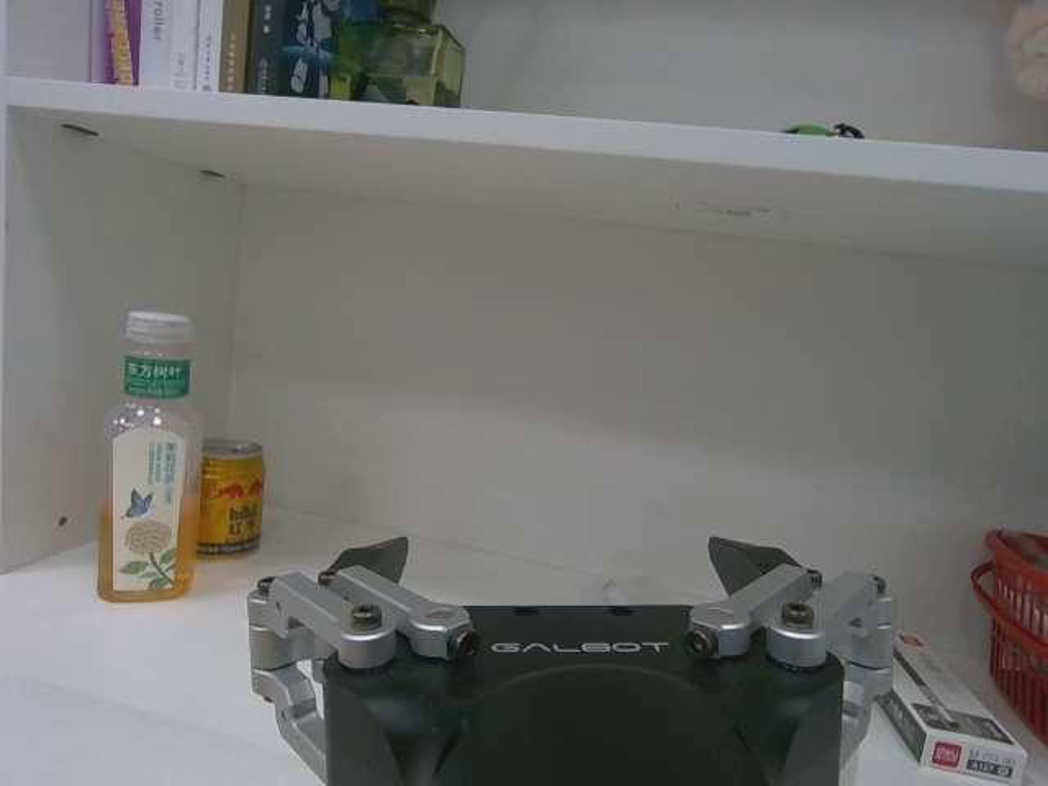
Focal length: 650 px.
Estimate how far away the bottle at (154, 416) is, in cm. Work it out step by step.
Physical size: about 20.1 cm
Opposite edges: (145, 599), (160, 313)
Size in the image = sqrt((160 - 145)^2 + (599 - 313)^2) = 286 px
Distance from the camera = focal length * physical size / size in the image = 650 * 20.1 / 286 = 45.7 cm
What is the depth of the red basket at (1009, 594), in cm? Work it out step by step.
Physical size: about 12.2 cm
Opposite edges: (1009, 533), (1009, 701)
Size in the image = 701 - 533 = 168 px
Distance from the camera = focal length * physical size / size in the image = 650 * 12.2 / 168 = 47.2 cm
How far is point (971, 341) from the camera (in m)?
0.519
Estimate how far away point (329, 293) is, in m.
0.639
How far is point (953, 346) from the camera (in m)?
0.522
